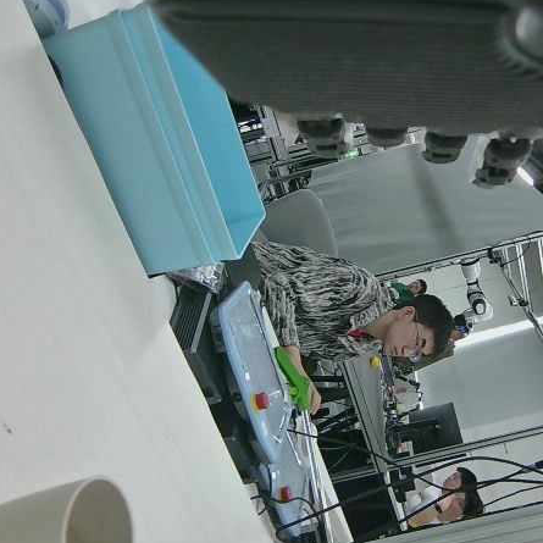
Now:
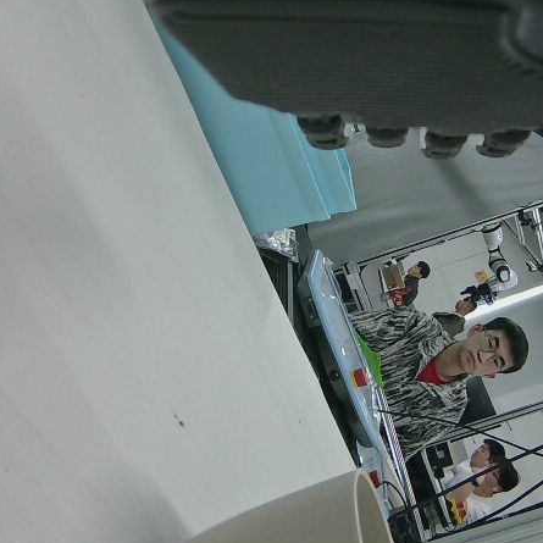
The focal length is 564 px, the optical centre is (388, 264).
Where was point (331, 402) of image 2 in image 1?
[229, 421]
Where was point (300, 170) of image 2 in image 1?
[190, 223]
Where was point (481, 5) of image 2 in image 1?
on the gripper
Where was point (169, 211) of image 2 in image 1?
[41, 262]
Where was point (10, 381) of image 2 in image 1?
out of view
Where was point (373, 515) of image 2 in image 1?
[118, 511]
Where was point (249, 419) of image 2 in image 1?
[95, 431]
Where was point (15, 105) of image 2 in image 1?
out of view
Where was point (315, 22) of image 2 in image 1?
on the gripper
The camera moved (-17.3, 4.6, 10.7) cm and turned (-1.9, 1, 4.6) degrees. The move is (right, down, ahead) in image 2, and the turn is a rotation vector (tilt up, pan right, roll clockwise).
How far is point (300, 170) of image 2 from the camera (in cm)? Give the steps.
Match in image 1: (190, 223)
Lens distortion: small
Without the rotation = (190, 223) rotated by (1.9, -1, -4.6) degrees = (175, 220)
Parallax in x = 175 − 300 = -125 px
Pixels from centre = 175 − 388 = -213 px
Depth = (focal length × move right − pixels from centre × move ahead) / parallax = (564 × (-17.3) − (-213) × 10.7) / (-125) = (-9757.2 − (-2279.1)) / (-125) = -7478.1 / (-125) = 59.8 cm
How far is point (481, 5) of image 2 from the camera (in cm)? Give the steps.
Match in image 1: it moves with the camera, so can't triangulate
Depth by eye ≈ 7.0 cm
